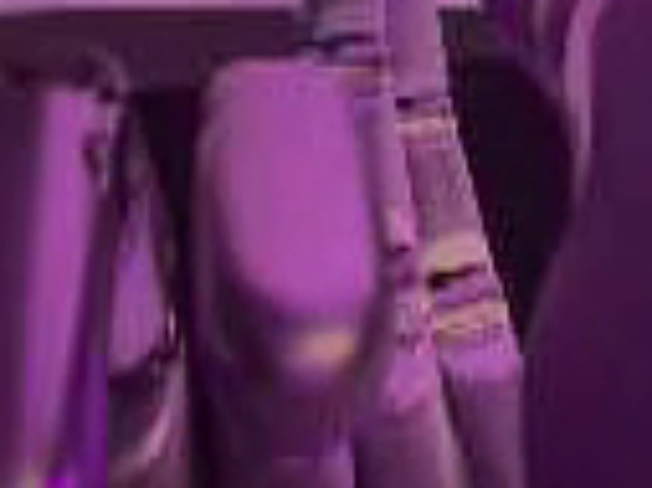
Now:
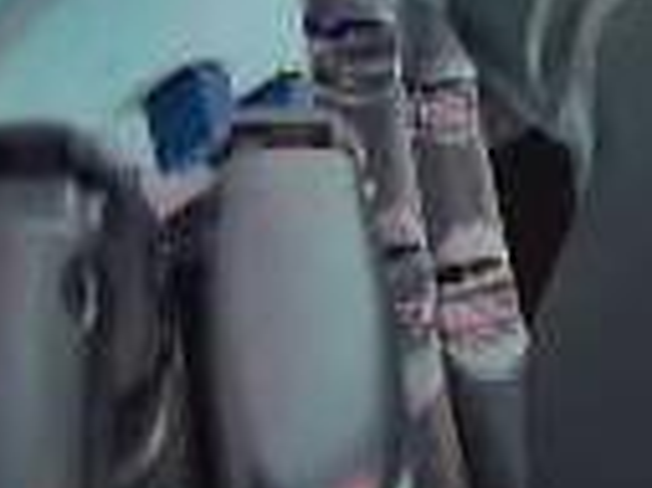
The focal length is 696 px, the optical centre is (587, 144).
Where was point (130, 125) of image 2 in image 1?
out of view
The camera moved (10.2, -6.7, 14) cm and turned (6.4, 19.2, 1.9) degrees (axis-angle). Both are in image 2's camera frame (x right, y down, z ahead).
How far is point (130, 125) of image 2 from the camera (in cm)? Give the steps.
Same point in image 1: out of view, so can't triangulate
Depth by eye ≈ 17.3 cm
